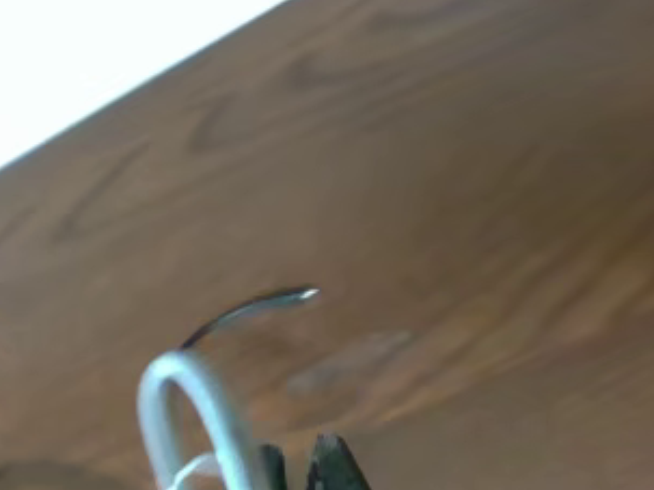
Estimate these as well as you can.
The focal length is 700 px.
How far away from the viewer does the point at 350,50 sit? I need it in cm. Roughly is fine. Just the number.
53
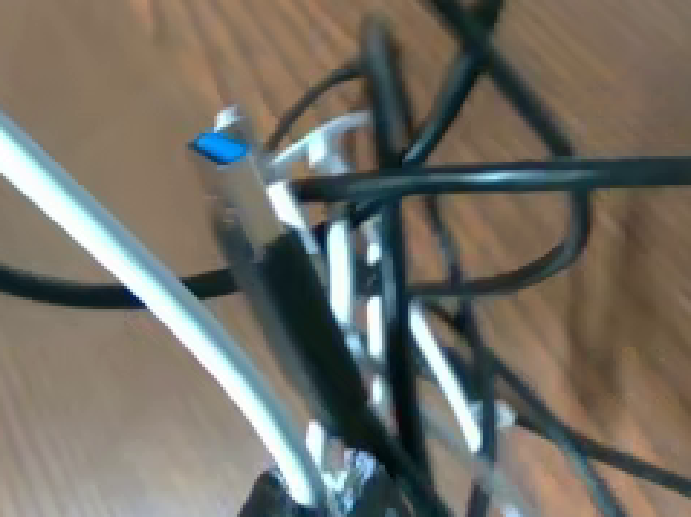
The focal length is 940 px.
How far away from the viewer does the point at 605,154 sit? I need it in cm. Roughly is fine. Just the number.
37
